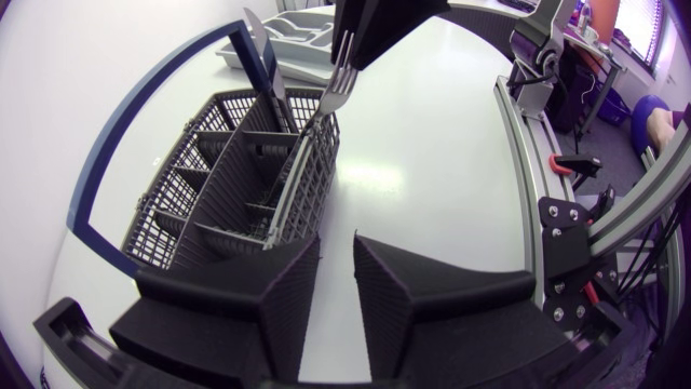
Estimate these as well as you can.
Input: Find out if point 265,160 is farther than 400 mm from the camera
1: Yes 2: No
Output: 2
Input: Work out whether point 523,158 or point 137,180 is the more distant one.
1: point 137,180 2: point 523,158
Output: 1
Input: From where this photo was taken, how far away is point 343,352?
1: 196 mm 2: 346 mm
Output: 1
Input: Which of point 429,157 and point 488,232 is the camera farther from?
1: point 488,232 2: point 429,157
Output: 2
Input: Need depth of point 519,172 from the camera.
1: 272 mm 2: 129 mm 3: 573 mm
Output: 1
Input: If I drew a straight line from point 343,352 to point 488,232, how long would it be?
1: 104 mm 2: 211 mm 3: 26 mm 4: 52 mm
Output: 2
